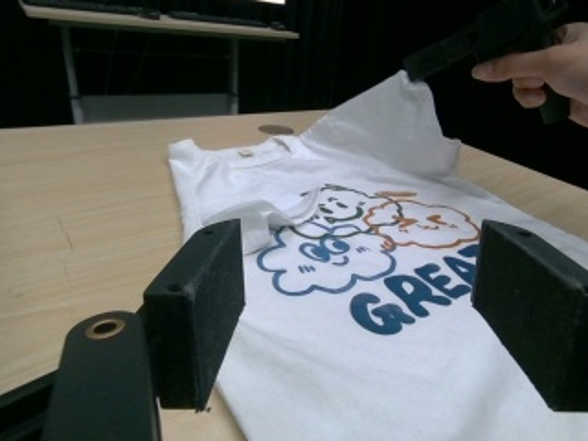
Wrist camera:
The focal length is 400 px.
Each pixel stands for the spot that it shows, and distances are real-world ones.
The direct distance between point [579, 201] and point [212, 125] works out to 46.3 cm.
Point [52, 70] has a depth from the camera of 198.6 cm.
In this image, the depth of point [212, 125] is roughly 55.0 cm.
Between point [158, 239] and point [579, 201], the nearer to the camera turns out to be point [158, 239].
The distance between the lens and point [344, 129] is 47.0 cm.
